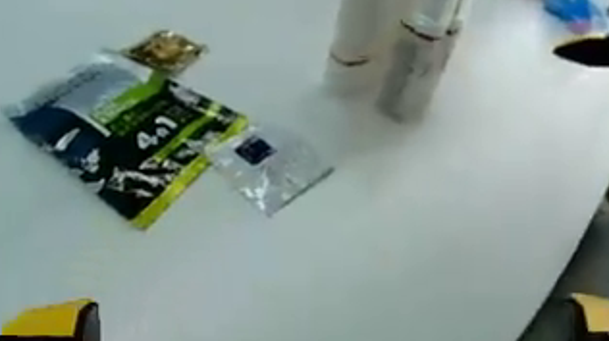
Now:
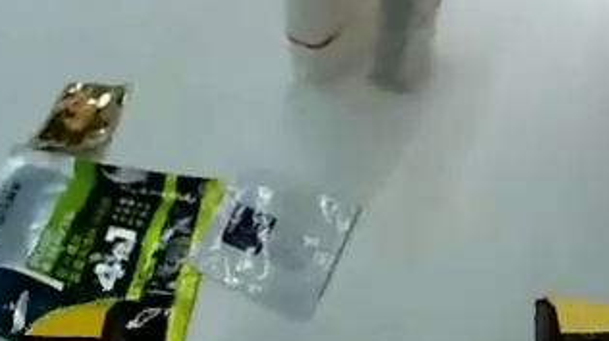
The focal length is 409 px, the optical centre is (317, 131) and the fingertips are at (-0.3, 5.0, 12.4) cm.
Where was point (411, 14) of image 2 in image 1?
[414, 61]
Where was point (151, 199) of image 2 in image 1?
[196, 112]
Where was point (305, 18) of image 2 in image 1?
[344, 41]
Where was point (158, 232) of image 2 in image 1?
[192, 131]
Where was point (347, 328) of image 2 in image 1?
[297, 232]
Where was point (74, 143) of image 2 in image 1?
[155, 63]
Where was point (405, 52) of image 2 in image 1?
[404, 91]
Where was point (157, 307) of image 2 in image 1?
[170, 170]
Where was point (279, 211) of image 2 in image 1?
[279, 148]
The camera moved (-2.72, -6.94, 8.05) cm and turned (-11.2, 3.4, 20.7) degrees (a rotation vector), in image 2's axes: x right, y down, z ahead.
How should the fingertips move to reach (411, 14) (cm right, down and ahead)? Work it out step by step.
In image 1: (414, 61)
Lens distortion: small
With the camera's turn undone = (414, 61) rotated by (11.2, -3.4, -20.7) degrees = (347, -50)
Shift in x = 347 - 411 = -64 px
Pixels from centre = 347 - 317 = 30 px
Depth = (focal length * move right - pixels from centre * move ahead) / shift = (409 * (-2.72) - 30 * 8.05) / (-64) = (-1112.48 - 241.5) / (-64) = -1353.98 / (-64) = 21.2 cm
Right of the camera: about 5.1 cm
Down from the camera: about -6.3 cm
Offset = (right, down, depth) - fingertips = (5.1, -6.3, 21.2) - (-0.3, 5.0, 12.4) = (5.4, -11.3, 8.8) cm
Between the fingers? no
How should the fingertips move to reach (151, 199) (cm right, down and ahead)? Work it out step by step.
In image 1: (196, 112)
Lens distortion: large, but it mostly cancels out here
With the camera's turn undone = (196, 112) rotated by (11.2, -3.4, -20.7) degrees = (154, 82)
Shift in y = 82 - 199 = -117 px
Pixels from centre = 82 - 131 = -49 px
Depth = (focal length * move down - pixels from centre * move ahead) / shift = (409 * (-6.94) - (-49) * 8.05) / (-117) = (-2838.46 - (-394.45)) / (-117) = -2444.01 / (-117) = 20.9 cm
Right of the camera: about -9.1 cm
Down from the camera: about 3.7 cm
Offset = (right, down, depth) - fingertips = (-9.1, 3.7, 20.9) - (-0.3, 5.0, 12.4) = (-8.8, -1.3, 8.5) cm
Between the fingers? no
